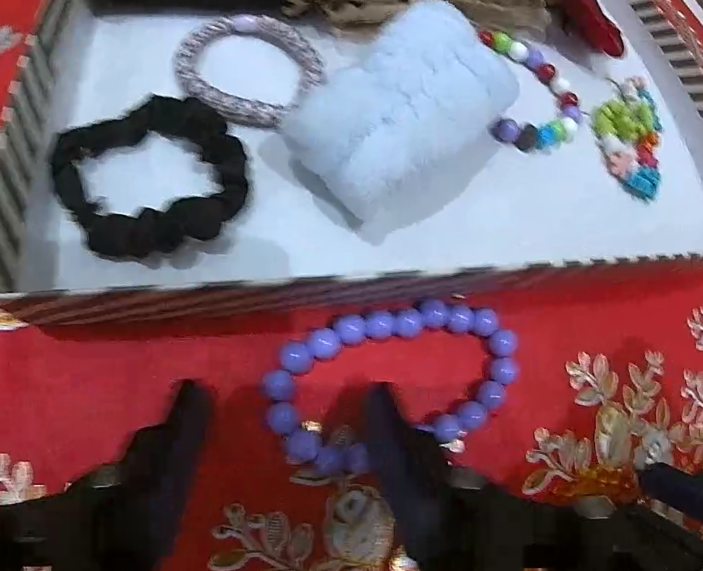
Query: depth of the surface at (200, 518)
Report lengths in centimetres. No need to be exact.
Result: That's 11 centimetres.
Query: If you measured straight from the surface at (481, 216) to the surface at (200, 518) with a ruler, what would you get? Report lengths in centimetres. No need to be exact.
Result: Approximately 14 centimetres.
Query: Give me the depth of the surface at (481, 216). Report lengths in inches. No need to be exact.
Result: Approximately 6 inches.
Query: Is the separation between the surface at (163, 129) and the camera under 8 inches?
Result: yep
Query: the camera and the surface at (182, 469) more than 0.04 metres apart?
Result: yep
